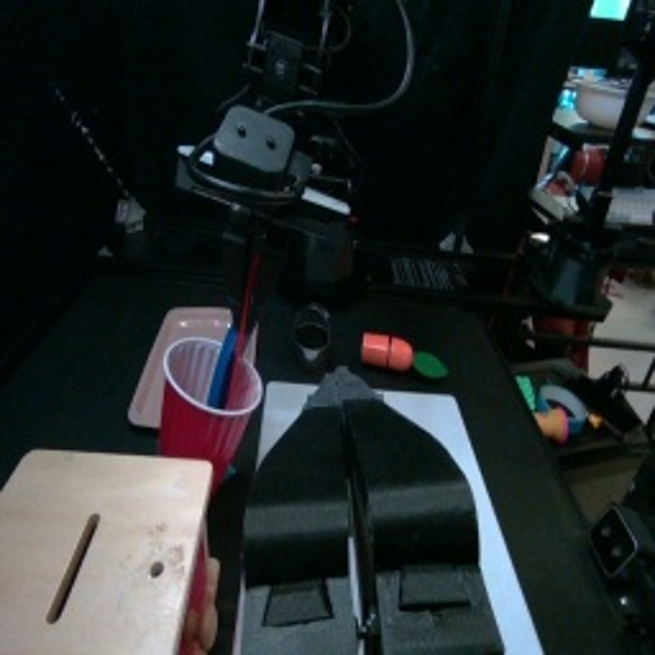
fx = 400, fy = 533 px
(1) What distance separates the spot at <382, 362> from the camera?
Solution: About 0.647 m
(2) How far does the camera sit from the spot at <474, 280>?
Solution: About 0.964 m
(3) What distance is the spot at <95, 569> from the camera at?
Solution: About 0.254 m
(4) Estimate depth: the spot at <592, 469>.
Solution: About 0.782 m
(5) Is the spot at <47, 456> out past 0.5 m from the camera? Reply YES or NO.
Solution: NO
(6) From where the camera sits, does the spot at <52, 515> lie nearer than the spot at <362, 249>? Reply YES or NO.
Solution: YES
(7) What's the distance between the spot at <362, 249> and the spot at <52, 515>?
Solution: About 0.791 m
